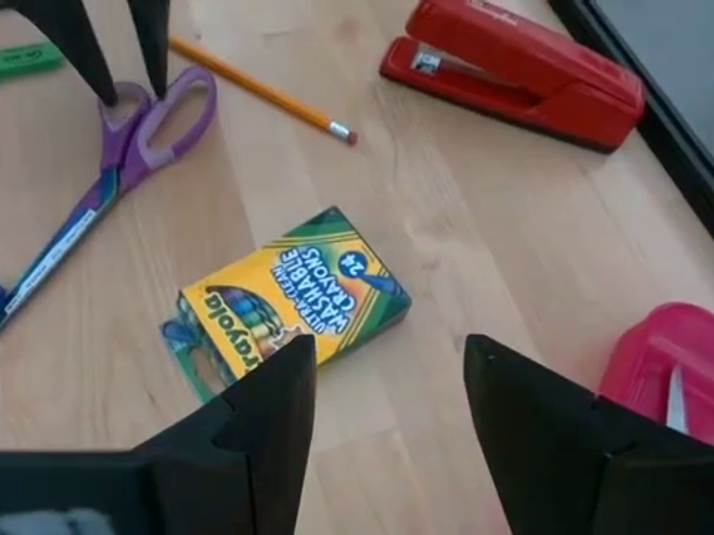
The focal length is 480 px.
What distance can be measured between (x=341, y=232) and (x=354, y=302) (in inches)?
1.63

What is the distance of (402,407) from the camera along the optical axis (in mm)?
259

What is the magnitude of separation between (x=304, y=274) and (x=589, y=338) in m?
0.17

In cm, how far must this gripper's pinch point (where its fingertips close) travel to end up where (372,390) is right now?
15.9

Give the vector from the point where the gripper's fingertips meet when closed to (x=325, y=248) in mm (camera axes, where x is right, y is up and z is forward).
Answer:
(-25, 29, 154)

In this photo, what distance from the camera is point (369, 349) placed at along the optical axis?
0.27 meters

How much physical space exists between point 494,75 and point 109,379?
31.6 centimetres

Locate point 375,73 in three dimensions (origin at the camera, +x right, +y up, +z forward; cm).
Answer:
(1.4, 14.6, 36.2)

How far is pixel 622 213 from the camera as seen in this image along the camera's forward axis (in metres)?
0.33

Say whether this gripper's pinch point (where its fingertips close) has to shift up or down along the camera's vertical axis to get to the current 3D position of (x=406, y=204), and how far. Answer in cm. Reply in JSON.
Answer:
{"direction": "up", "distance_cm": 6.0}

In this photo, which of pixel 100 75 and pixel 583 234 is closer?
pixel 100 75

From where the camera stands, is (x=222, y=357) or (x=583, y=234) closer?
(x=222, y=357)

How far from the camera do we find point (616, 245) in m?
0.32

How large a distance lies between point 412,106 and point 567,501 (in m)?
0.32

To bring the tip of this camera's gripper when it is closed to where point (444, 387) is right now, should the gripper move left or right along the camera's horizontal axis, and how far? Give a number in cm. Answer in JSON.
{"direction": "right", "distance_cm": 4.0}

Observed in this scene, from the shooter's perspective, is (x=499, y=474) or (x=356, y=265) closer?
(x=499, y=474)

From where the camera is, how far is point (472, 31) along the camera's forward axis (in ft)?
1.02

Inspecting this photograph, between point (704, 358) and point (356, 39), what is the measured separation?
31.9 centimetres

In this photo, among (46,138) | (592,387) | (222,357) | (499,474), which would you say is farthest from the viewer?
(46,138)

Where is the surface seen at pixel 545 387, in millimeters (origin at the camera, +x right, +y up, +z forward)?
(30, -19, 78)

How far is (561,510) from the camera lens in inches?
2.70

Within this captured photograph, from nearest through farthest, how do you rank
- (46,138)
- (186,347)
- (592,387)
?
1. (186,347)
2. (592,387)
3. (46,138)

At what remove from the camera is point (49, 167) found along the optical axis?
0.29m

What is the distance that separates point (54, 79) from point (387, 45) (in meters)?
0.24

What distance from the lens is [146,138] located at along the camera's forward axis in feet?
1.01

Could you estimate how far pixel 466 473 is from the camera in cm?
24.9

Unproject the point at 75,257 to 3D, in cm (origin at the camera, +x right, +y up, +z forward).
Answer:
(-16.2, 0.6, 27.2)
